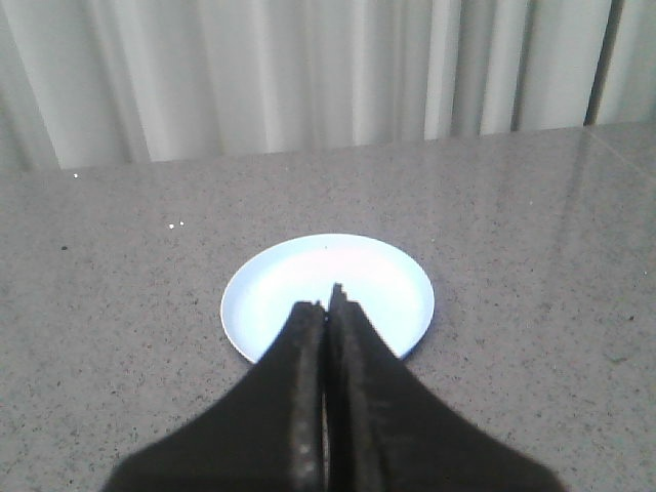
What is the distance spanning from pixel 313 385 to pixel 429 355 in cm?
34.5

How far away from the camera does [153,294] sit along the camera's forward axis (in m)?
0.490

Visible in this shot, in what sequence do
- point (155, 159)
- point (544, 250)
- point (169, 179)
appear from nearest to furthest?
point (544, 250)
point (169, 179)
point (155, 159)

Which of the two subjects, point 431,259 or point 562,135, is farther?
point 562,135

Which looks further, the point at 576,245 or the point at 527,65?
the point at 527,65

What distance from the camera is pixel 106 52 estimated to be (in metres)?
0.677

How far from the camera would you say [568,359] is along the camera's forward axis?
392 millimetres

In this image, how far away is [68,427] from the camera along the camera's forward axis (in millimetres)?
369

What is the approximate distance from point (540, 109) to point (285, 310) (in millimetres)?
538

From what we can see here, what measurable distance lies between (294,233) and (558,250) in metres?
0.275

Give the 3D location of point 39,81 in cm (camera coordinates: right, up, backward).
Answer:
(-38.2, 18.7, -66.9)

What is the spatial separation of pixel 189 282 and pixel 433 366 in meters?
0.252

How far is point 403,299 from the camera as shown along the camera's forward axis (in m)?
0.459

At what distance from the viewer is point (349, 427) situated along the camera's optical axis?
79 mm

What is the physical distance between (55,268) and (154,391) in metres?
0.226

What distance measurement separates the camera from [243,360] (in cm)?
41.3

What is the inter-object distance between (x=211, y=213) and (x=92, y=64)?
276mm

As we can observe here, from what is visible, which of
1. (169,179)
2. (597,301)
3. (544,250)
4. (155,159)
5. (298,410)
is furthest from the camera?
(155,159)

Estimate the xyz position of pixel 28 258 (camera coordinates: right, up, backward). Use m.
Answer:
(-0.328, -0.039, -0.554)

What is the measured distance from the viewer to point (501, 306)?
0.446 meters

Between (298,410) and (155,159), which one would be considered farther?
(155,159)

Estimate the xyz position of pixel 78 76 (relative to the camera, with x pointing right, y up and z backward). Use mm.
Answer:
(-338, 198, -683)

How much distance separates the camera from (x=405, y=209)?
0.591 metres
